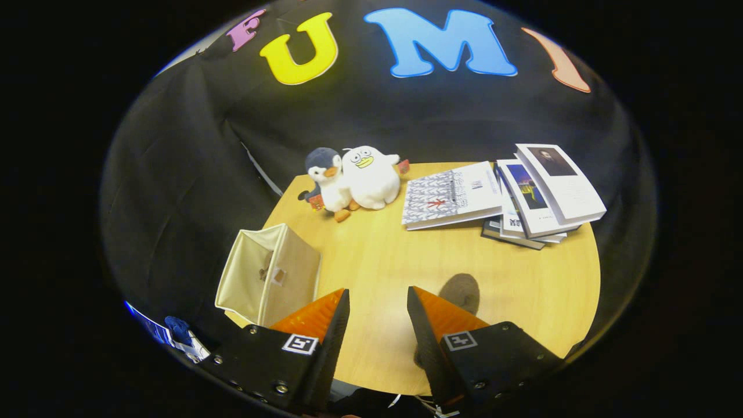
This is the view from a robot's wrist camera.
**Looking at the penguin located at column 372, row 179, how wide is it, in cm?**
roughly 14.8 centimeters

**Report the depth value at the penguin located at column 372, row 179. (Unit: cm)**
Estimated at 49.3 centimeters.

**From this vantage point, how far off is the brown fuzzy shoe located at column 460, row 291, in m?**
The depth is 0.289 meters.

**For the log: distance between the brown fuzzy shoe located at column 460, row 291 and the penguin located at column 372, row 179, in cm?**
About 36.9 centimeters apart.

